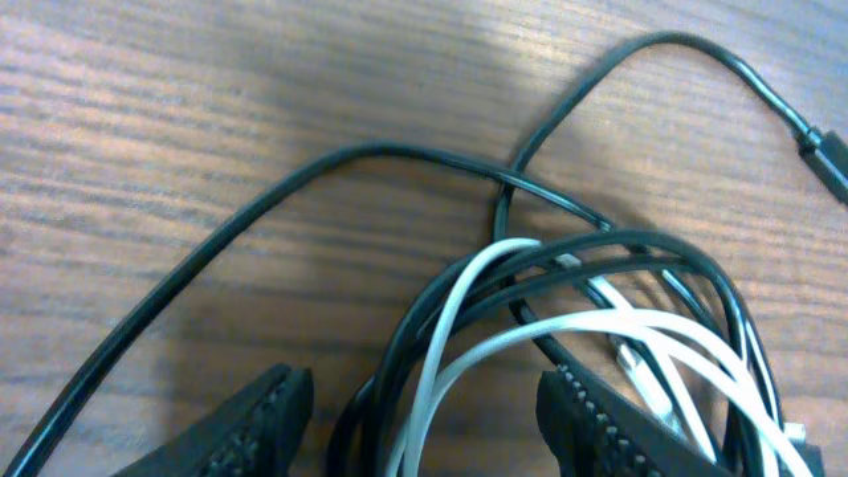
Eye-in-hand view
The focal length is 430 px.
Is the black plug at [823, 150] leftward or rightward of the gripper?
Aligning the TCP with the black plug at [823, 150] requires a shift to the right.

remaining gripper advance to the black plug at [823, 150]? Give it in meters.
Looking down the gripper's axis, the fingertips are behind the black plug at [823, 150] by 0.098 m.

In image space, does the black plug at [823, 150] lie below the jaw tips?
No.

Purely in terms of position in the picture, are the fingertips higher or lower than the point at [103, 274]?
In the picture, the fingertips appear lower than the point at [103, 274].

